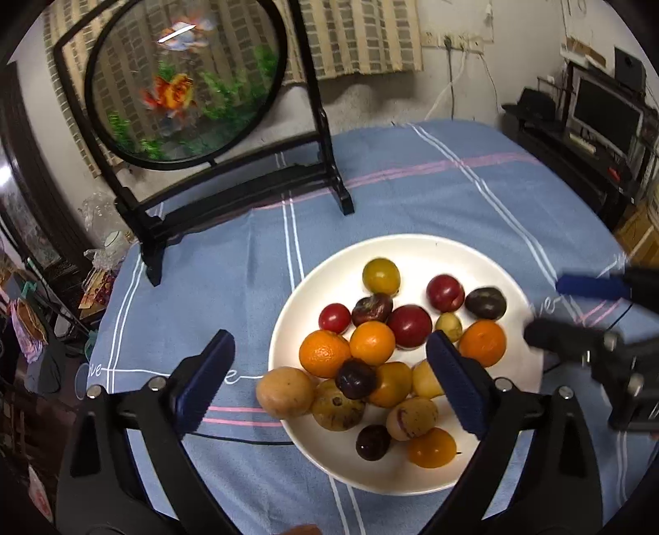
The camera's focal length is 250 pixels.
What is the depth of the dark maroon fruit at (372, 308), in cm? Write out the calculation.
True span ≈ 3.8 cm
Endpoints: (352, 312), (392, 306)
Span in the image = √((392 - 352)² + (312 - 306)²) = 40 px
Distance = focal length × true span / span in the image = 250 × 3.8 / 40 = 23.8 cm
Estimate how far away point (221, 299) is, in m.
0.30
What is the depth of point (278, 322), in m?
0.23
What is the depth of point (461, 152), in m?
0.40
